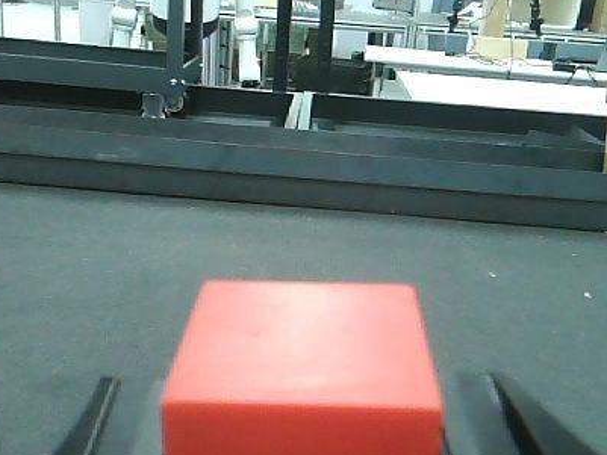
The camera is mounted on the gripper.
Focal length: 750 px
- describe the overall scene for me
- A plain red block sits in the foreground on a dark grey surface, with blurry dark gripper fingers on either side of it. Behind it are dark metal frame bars along the edge of the surface. Further back is a bright, lab-like room with white tables and assorted equipment.
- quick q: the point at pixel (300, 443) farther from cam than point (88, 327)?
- no
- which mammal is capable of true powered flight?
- The bat
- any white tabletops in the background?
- Yes, toward the upper right.
